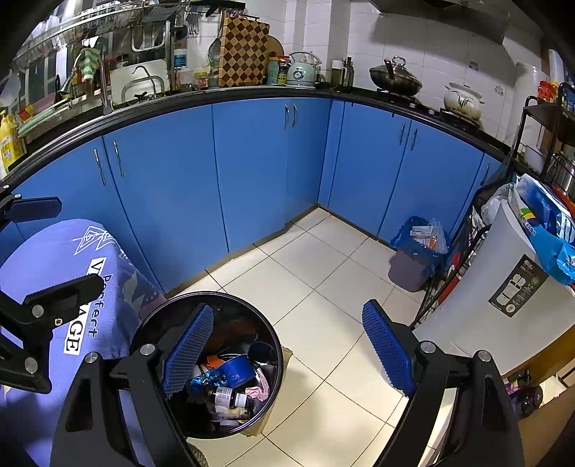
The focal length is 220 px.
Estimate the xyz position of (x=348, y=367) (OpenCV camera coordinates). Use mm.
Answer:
(226, 459, 698)

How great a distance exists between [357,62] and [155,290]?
1.80 metres

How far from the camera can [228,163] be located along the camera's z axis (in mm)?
772

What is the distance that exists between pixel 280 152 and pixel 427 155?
0.68 m

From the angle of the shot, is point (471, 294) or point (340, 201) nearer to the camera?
point (471, 294)

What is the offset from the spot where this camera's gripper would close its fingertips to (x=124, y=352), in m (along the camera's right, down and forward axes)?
(-0.199, 0.097, 0.059)

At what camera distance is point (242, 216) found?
0.98 meters

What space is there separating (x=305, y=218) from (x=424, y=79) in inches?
50.27

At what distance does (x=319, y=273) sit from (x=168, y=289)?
0.70m

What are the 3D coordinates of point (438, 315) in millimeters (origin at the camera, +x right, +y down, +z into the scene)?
(419, 202, 484)

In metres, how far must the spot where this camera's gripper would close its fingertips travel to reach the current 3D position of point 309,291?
0.86

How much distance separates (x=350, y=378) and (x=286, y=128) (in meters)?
1.03

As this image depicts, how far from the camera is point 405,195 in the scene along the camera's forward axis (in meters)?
0.98

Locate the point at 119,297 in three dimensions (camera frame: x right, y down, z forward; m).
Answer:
(-0.221, 0.073, 0.222)

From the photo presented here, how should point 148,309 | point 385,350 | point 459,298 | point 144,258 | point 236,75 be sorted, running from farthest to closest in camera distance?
point 236,75
point 144,258
point 459,298
point 148,309
point 385,350

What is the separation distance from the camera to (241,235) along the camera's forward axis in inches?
40.88

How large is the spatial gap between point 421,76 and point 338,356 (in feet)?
5.46

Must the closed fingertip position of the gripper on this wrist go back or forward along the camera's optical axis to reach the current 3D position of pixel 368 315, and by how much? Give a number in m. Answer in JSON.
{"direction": "back", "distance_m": 0.023}

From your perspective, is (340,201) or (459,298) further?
(340,201)

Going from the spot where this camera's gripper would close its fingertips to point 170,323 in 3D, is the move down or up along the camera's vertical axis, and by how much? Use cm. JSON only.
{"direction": "down", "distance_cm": 9.5}

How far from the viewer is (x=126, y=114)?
40.6 cm

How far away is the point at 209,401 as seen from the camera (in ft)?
1.09

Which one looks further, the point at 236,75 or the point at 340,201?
the point at 340,201

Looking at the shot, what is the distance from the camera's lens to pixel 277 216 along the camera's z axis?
1156 millimetres

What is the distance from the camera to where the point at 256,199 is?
3.230 feet

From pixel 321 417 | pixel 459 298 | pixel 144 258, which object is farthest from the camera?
pixel 144 258

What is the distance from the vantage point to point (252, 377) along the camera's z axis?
38.6cm
